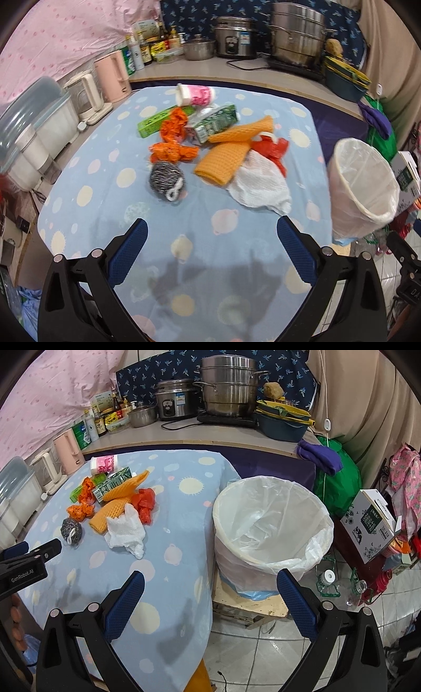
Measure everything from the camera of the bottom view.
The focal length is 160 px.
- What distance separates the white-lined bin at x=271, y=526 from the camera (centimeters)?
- 46.7 cm
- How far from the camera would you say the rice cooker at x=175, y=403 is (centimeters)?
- 67.2 cm
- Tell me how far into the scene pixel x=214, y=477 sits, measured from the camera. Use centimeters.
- 43.1 cm
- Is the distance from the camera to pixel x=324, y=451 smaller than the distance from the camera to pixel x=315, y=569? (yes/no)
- yes
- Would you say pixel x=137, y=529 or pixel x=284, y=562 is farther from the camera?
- pixel x=137, y=529
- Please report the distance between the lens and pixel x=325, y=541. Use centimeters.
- 24.6 cm
